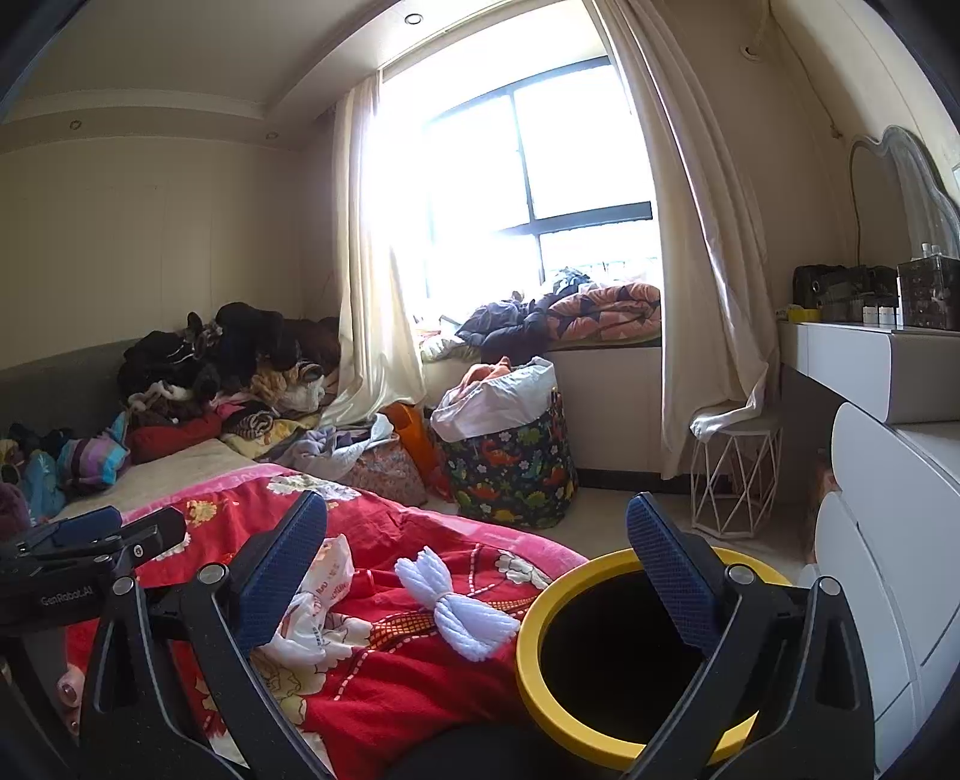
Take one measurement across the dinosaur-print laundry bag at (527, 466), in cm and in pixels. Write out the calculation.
True size: about 50.6 cm
Endpoints: (452, 491), (570, 452)
Apparent size = sqrt((570 - 452)^2 + (491 - 452)^2) = 124 px
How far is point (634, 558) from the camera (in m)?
0.355
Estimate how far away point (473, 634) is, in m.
0.270
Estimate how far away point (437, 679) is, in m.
0.240
